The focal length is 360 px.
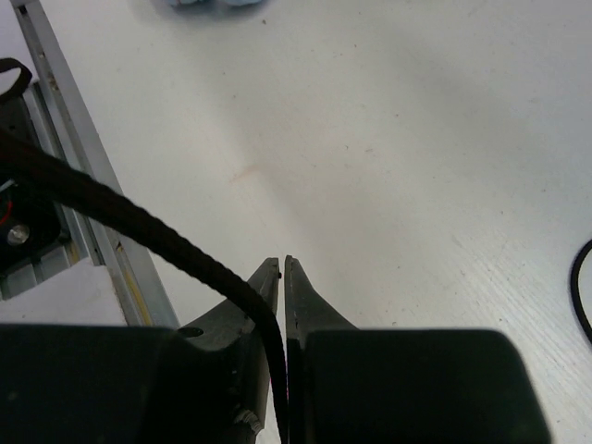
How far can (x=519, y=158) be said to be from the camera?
11.49 inches

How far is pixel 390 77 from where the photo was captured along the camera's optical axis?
1.115 ft

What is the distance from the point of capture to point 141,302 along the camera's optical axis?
285 millimetres

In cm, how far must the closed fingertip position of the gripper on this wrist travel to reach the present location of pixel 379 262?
14.1

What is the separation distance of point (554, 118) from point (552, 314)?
167mm

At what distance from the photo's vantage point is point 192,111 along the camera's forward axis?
13.83 inches

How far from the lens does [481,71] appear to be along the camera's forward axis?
33.1 cm

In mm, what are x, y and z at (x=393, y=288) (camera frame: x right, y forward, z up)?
(71, 264, -44)

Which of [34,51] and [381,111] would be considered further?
[34,51]

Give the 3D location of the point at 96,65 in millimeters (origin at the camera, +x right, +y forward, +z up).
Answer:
(-220, 394, 178)

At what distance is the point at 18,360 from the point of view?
0.105ft

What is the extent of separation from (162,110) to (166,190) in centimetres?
9.2

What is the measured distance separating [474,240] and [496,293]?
4.2 cm

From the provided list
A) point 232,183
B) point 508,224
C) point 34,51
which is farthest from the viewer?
point 34,51

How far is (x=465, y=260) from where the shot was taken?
265 millimetres

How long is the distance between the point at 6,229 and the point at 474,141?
1.335ft

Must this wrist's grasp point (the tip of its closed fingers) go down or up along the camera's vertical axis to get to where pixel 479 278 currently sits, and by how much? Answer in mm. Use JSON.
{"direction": "down", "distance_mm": 20}

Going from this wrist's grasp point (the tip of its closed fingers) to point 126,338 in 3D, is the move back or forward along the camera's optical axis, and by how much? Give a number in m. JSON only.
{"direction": "back", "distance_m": 0.116}

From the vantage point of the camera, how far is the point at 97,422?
29 mm

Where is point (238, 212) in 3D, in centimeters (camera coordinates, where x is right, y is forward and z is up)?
(-4.9, 30.3, 1.3)

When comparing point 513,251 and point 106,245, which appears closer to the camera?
point 513,251

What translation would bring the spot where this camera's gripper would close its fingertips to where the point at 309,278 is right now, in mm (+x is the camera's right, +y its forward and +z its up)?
(16, 124, -22)

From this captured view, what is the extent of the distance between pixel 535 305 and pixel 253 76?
31.2cm

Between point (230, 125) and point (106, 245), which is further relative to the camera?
point (230, 125)

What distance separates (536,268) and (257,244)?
0.21 metres

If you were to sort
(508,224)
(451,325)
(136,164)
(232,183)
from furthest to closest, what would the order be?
(136,164) > (232,183) > (508,224) > (451,325)

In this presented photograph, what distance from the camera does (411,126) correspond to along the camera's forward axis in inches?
12.43
